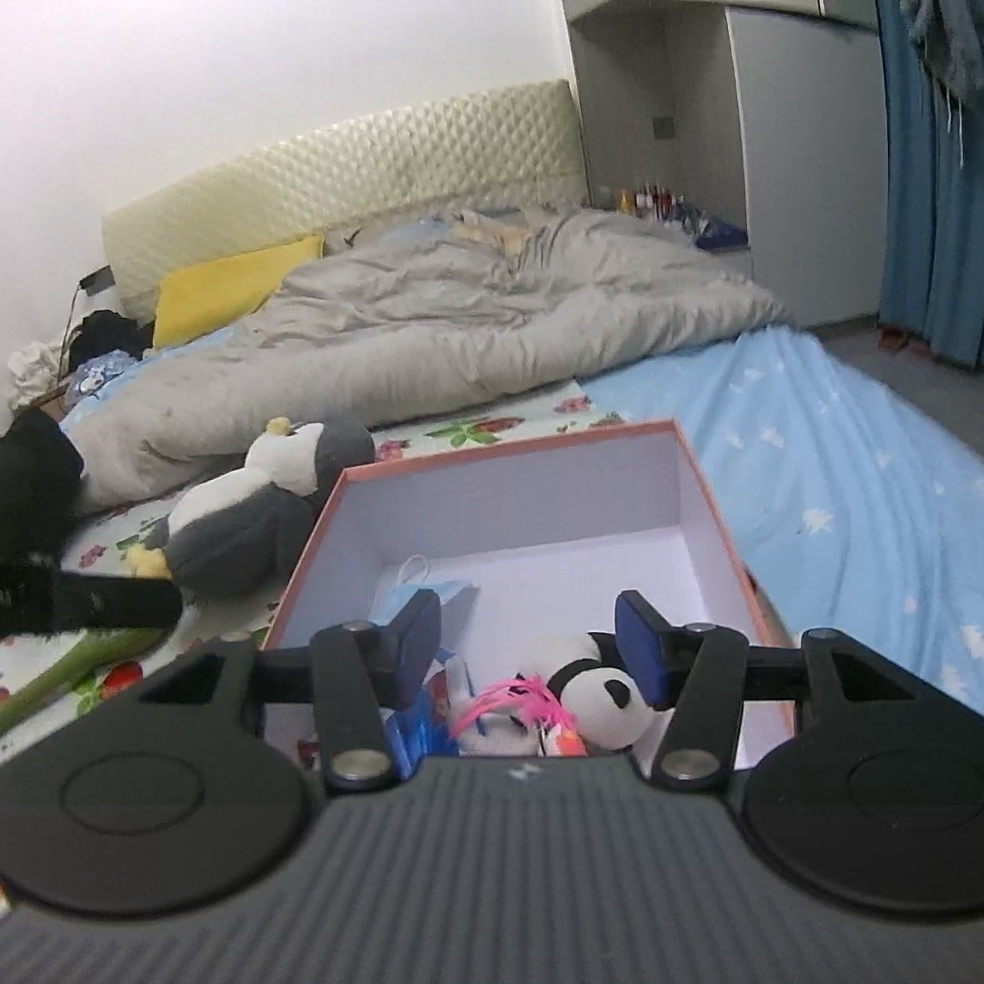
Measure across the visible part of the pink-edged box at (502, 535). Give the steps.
Physical size ≈ 18.0 cm
Edge pixels: (490, 447), (519, 653)
Apparent size = sqrt((519 - 490)^2 + (653 - 447)^2) = 208 px
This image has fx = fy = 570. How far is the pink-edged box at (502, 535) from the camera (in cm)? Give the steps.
Depth = focal length * physical size / apparent size = 570 * 18.0 / 208 = 49.3 cm
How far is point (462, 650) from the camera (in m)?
0.455
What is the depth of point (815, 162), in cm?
160.3
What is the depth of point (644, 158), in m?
1.914
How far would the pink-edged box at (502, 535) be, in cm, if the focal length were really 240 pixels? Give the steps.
Depth = focal length * physical size / apparent size = 240 * 18.0 / 208 = 20.8 cm
